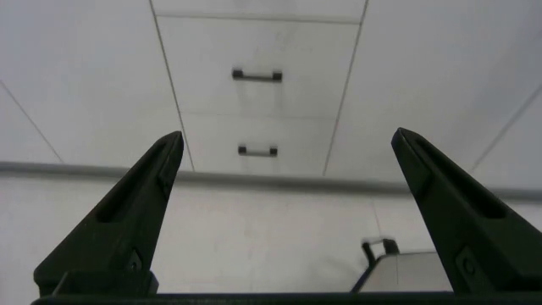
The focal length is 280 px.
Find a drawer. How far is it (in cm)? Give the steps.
Location: (303, 50)
Edges: (169, 65), (347, 71)
Apparent span = sqrt((347 - 169)^2 + (71 - 65)^2) = 178 px
Actual span ≈ 36.6 cm
Depth = focal length * actual span / apparent span = 280 * 36.6 / 178 = 57.6 cm
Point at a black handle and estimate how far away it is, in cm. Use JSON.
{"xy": [240, 76], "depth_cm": 56.7}
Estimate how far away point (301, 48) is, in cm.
53.2
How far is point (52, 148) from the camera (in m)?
0.77
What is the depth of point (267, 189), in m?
0.88
